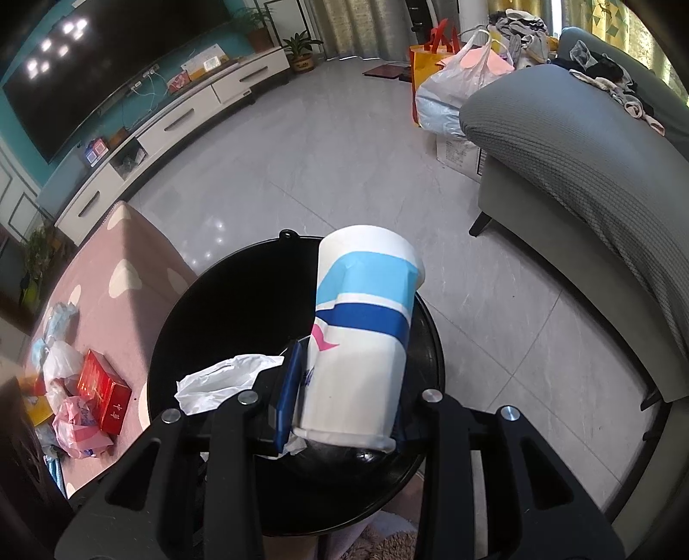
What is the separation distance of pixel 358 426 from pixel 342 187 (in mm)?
847

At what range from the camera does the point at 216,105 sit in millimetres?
1370

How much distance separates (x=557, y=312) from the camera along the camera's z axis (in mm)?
494

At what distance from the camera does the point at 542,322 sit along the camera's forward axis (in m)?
0.496

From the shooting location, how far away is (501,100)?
0.328 meters

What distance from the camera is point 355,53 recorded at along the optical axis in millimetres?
1669

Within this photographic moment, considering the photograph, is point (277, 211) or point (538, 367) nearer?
point (538, 367)

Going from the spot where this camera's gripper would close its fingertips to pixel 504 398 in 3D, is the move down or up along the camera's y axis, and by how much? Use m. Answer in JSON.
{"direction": "down", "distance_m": 0.217}

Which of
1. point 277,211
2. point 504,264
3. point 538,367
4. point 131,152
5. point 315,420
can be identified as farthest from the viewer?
point 131,152

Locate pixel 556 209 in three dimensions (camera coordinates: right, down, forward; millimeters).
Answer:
(391, -128, 353)

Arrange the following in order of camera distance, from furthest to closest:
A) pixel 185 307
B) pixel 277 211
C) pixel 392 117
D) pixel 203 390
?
pixel 392 117 > pixel 277 211 > pixel 185 307 > pixel 203 390

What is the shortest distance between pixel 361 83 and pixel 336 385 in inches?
70.44

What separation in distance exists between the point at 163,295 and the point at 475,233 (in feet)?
2.330

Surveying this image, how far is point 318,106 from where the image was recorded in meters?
1.247

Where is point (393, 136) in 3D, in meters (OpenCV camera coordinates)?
(0.206, -0.573, 0.942)

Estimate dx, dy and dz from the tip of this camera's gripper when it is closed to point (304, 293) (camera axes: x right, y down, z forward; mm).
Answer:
(-36, -24, 117)

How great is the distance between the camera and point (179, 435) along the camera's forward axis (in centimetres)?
5.5

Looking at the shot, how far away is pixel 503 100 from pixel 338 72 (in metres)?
1.764

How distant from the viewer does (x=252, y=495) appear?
0.137 feet

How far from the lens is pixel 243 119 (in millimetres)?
1403

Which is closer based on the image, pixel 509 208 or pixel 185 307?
pixel 185 307

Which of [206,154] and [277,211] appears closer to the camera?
[277,211]

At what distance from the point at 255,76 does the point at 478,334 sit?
2012 millimetres

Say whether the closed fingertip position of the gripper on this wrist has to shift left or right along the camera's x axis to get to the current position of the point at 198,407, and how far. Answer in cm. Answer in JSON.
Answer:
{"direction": "left", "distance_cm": 8.8}

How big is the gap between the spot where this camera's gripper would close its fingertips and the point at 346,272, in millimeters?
52

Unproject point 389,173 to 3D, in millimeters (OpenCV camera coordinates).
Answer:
(159, -355, 834)

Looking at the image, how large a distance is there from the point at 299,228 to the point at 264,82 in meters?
1.588
